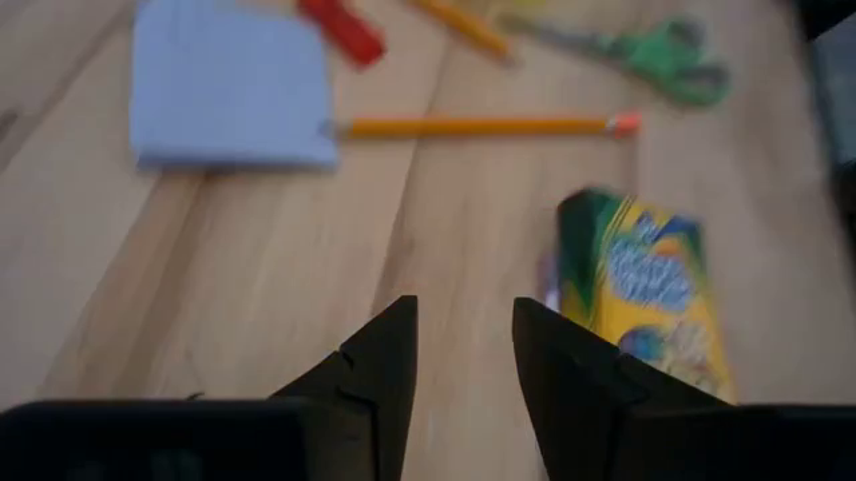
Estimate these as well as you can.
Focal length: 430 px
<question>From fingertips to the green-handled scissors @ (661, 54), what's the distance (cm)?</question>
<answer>31.1</answer>
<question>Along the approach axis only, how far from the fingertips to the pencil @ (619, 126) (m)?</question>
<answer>0.191</answer>
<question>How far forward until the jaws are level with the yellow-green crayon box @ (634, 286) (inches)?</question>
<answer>3.3</answer>
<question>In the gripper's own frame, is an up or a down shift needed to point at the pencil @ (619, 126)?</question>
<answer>up</answer>
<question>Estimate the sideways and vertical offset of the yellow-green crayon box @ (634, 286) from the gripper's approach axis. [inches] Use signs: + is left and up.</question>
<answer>[-3.2, -1.2]</answer>
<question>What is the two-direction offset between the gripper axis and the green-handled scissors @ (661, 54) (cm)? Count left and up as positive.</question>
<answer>[-16.1, 8.0]</answer>
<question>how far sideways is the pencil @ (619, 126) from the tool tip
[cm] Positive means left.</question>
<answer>-11.0</answer>
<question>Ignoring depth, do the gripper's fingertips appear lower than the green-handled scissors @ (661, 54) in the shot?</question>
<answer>yes</answer>
